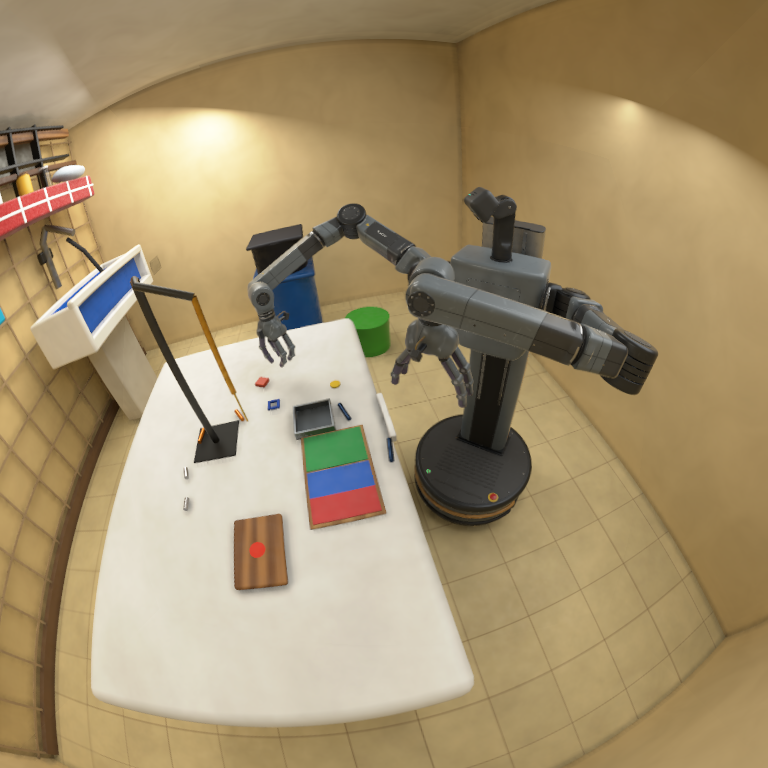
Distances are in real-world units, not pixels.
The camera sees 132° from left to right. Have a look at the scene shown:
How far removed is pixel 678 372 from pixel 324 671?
182.8 cm

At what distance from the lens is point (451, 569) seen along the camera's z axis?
1.39 m

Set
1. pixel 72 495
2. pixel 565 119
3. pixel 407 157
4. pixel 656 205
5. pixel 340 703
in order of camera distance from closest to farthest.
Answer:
pixel 340 703 → pixel 656 205 → pixel 565 119 → pixel 72 495 → pixel 407 157

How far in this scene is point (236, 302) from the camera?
316.9cm

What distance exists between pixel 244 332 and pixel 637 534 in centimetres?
366.2

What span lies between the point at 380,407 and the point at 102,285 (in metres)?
2.22

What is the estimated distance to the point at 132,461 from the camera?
95.9cm

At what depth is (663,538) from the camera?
1254 millimetres

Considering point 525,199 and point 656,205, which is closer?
point 656,205

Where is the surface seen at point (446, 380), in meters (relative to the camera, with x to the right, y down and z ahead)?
(0.457, -0.026, 2.404)

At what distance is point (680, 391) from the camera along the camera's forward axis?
46.54 inches

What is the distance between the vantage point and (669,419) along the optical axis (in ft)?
4.18

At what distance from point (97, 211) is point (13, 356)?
1.74 m

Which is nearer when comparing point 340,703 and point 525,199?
point 340,703

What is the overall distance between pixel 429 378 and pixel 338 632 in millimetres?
1995

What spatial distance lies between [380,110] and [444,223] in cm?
134.5

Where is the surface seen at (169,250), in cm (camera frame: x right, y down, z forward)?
(-210.1, -130.8, 260.9)

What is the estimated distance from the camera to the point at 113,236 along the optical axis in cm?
229.8

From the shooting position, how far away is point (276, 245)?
7.299 feet

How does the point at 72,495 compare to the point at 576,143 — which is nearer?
the point at 576,143

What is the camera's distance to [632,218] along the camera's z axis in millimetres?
1216

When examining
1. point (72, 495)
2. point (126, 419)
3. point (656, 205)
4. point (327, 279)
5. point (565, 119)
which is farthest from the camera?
point (327, 279)

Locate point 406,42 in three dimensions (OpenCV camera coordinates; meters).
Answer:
(0.202, -3.061, 1.849)
